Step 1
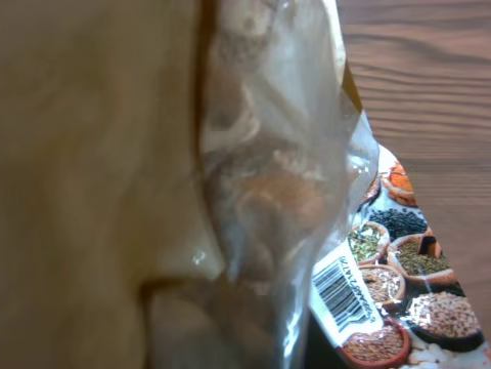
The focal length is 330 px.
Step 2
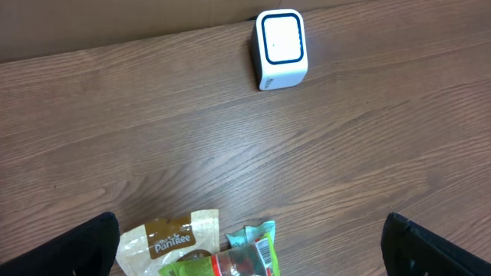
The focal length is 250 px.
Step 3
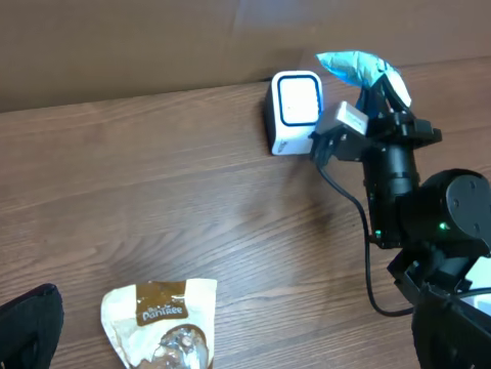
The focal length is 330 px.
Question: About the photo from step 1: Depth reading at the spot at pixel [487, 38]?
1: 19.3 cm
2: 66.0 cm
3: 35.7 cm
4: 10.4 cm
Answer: 1

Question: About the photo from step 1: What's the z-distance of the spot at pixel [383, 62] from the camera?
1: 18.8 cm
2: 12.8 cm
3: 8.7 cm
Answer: 1

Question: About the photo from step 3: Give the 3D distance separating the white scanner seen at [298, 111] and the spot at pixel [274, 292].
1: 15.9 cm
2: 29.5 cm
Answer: 2

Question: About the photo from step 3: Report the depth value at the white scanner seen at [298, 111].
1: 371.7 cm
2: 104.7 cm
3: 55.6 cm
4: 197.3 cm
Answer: 3

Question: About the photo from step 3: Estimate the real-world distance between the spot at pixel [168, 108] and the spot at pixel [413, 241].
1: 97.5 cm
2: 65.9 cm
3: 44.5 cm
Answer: 3

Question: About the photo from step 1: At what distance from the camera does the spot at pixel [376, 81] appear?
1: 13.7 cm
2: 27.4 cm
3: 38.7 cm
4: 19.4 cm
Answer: 4

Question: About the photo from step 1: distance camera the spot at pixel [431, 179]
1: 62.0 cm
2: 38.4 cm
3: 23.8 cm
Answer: 3

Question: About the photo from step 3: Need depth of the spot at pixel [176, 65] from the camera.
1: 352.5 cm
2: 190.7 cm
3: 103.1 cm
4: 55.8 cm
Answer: 4

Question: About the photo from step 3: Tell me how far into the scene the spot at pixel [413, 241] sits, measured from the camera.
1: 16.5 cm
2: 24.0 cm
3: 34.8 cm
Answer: 3

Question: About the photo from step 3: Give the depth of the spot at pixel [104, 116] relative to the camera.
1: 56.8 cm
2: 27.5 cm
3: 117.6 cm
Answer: 1

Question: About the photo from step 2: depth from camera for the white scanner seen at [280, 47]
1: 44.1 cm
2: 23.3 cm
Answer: 1

